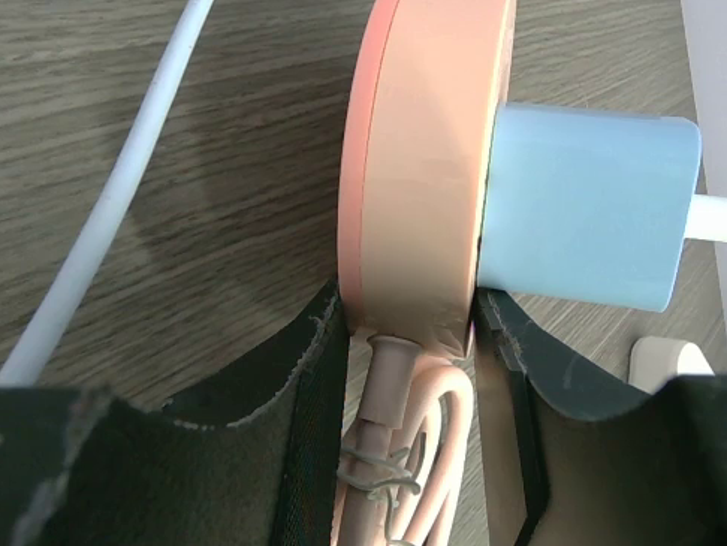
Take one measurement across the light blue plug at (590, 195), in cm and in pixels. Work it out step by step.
Real size ≈ 4.0 cm
Opposite edges: (578, 299), (600, 112)
Size in the image = √((600 - 578)² + (299 - 112)²) = 188 px
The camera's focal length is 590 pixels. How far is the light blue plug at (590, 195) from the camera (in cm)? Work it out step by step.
Distance = focal length × real size / size in the image = 590 × 4.0 / 188 = 12.6 cm
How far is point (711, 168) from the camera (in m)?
0.497
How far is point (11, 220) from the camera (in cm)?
12.0
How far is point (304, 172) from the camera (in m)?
0.175
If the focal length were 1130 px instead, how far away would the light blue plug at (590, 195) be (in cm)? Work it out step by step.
Distance = focal length × real size / size in the image = 1130 × 4.0 / 188 = 24.0 cm
